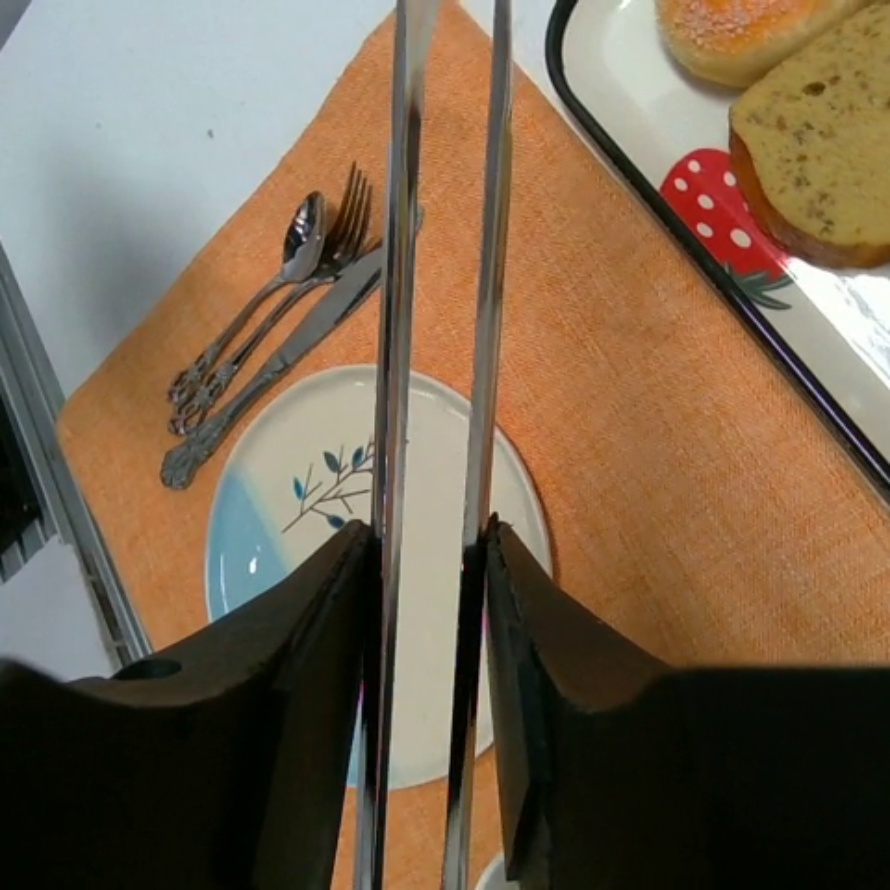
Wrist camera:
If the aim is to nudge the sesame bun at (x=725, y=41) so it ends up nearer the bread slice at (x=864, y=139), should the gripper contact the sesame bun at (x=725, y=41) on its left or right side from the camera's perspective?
left
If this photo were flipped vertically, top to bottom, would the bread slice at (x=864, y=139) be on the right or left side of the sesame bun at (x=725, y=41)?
right
